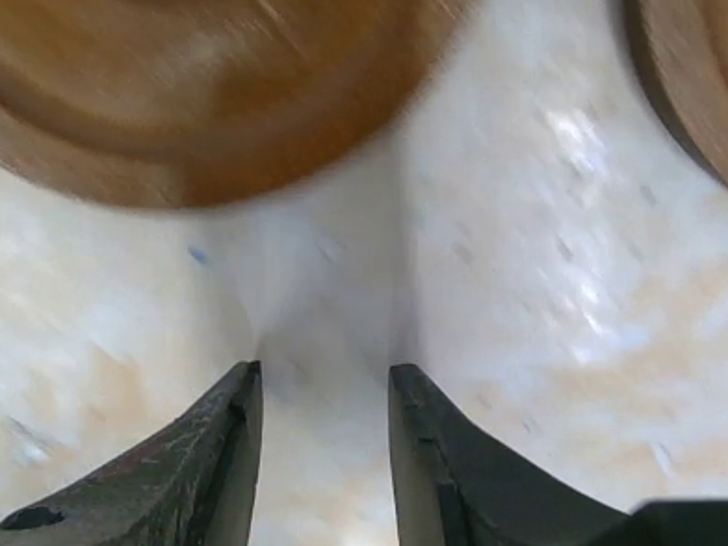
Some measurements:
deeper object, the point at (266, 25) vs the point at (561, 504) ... the point at (266, 25)
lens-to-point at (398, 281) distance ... 143 mm
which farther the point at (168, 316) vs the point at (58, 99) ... the point at (168, 316)
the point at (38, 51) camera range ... 119 mm
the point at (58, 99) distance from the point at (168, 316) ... 47 mm
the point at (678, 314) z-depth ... 145 mm
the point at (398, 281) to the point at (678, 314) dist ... 56 mm
